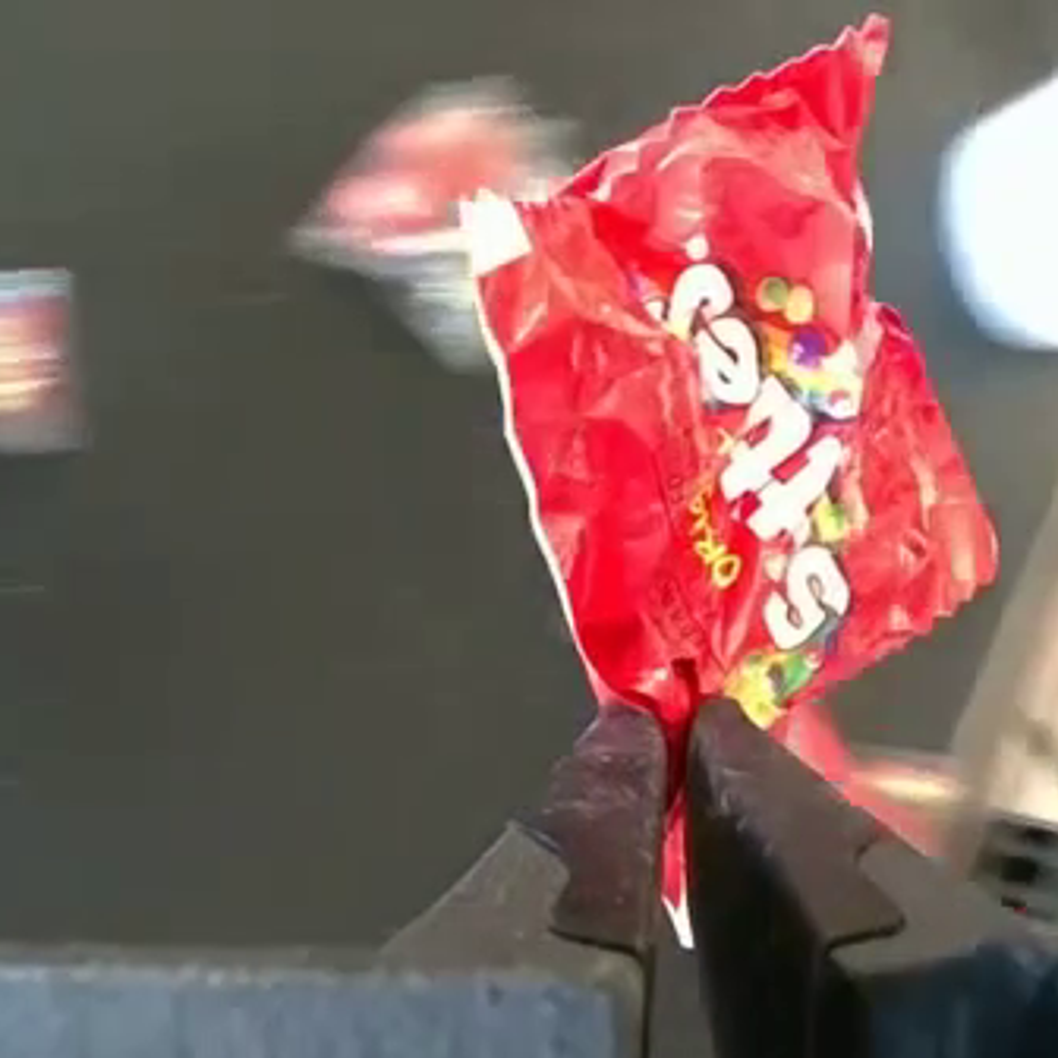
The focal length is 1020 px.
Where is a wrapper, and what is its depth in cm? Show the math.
Location: (766, 533)
Opposite edges: (671, 115), (807, 698)
Size in the image = √((807 - 671)² + (698 - 115)²) = 599 px
Physical size ≈ 6.8 cm
Distance from the camera = focal length × physical size / size in the image = 1020 × 6.8 / 599 = 11.6 cm
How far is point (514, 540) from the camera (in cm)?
29.3
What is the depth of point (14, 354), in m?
0.22
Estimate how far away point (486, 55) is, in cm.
29.4
